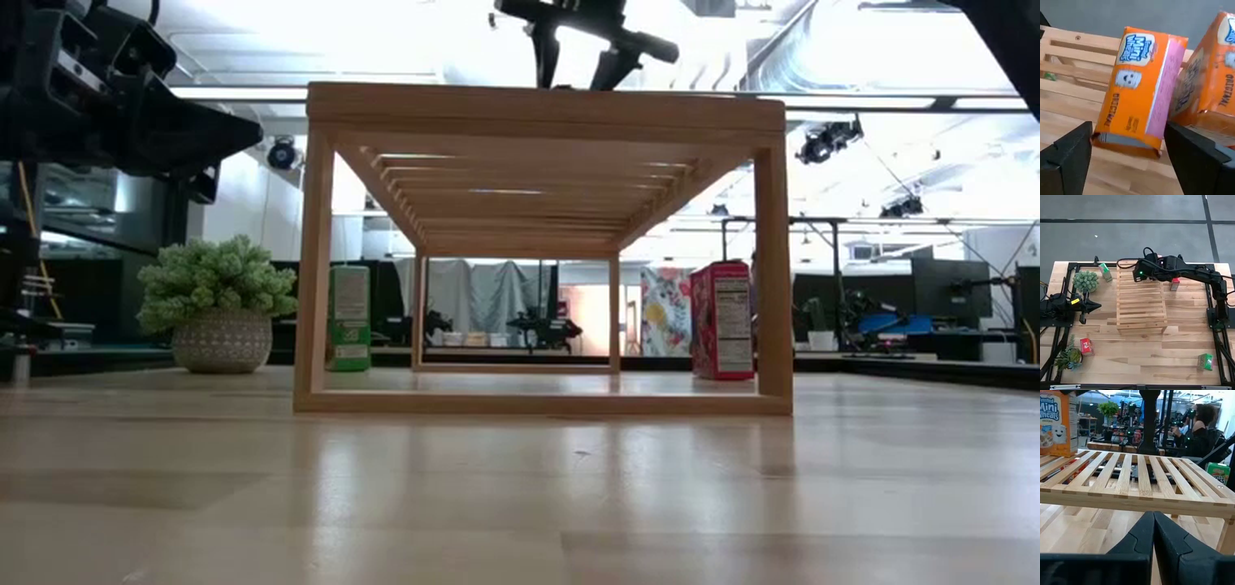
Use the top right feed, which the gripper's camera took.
Question: Say whether the small orange cardboard cereal box at (1140, 90) is less than 0.013 m from the pincer tips. Yes or no?
Answer: No.

